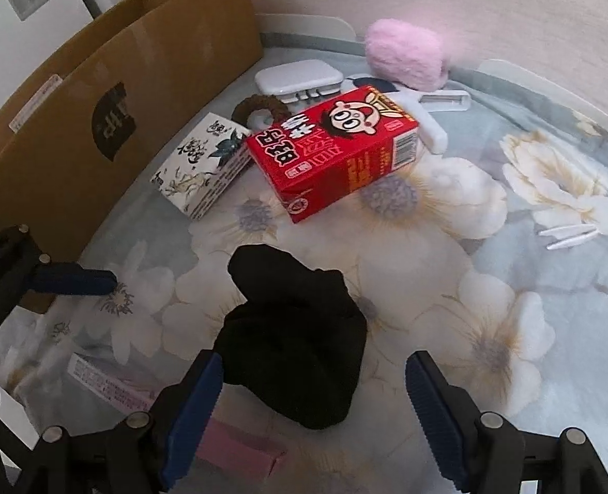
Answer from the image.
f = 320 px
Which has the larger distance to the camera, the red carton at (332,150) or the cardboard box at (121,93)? The cardboard box.
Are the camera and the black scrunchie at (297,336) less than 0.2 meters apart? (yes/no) Yes.
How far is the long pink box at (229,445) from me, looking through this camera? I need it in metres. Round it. About 0.12 meters.
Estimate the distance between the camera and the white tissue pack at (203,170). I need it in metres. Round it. About 0.18 meters.
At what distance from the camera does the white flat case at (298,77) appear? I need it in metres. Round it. About 0.21 meters.
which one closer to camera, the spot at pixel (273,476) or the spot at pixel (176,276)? The spot at pixel (273,476).
